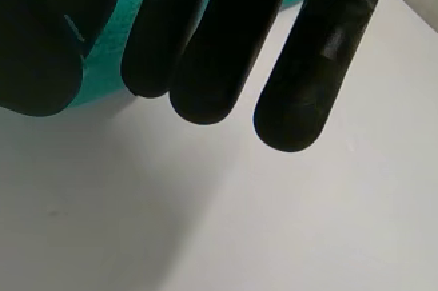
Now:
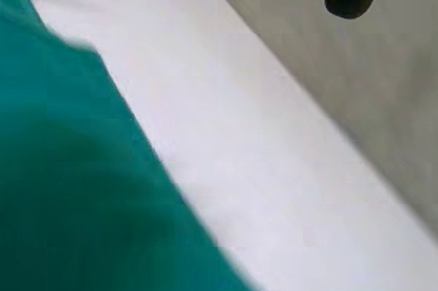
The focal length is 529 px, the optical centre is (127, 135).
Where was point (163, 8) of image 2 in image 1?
out of view
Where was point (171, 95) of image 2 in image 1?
out of view
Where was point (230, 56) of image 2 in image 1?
out of view
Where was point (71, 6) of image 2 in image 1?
out of view
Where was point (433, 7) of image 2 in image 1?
out of view
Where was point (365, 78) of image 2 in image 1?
out of view
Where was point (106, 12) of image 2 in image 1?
out of view
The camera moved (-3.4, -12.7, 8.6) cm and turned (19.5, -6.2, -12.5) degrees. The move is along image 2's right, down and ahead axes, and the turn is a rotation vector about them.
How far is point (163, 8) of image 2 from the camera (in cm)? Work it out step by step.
In image 1: out of view, so can't triangulate
Depth by eye ~ 53.7 cm
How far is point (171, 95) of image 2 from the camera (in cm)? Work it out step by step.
In image 1: out of view, so can't triangulate
Depth by eye ~ 41.9 cm
